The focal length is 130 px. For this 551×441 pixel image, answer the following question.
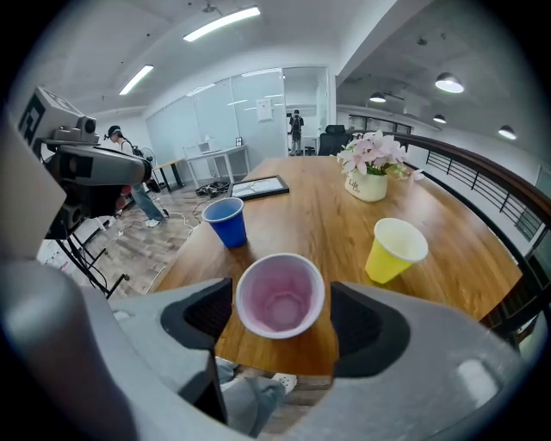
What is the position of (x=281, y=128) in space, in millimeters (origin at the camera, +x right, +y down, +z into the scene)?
(77, -1967, 2583)

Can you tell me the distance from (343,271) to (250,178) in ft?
1.686

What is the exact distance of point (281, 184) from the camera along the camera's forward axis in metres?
0.446

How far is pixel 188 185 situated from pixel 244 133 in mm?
2064

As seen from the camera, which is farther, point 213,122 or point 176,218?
point 213,122

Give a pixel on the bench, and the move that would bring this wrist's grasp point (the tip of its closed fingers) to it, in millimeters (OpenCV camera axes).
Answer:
(318, 215), offset (103, -56, 195)

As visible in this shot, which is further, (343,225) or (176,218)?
(176,218)

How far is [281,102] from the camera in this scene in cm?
224.4

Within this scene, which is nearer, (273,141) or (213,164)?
(273,141)

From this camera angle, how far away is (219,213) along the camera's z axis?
23.9cm

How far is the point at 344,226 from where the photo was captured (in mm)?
264

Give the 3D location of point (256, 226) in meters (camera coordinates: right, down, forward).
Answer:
(-0.051, 0.021, 0.293)

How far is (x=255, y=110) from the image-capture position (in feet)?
7.848

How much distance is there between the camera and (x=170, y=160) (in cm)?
323.2

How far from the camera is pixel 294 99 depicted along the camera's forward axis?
11.159 feet

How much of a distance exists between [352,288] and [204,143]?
312.0 cm

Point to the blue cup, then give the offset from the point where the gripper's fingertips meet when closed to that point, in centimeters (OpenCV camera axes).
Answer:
(226, 221), offset (-7.4, -4.5, 9.0)

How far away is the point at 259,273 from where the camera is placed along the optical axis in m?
0.122

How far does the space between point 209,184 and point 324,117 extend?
308.1 cm

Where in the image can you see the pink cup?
[280,296]
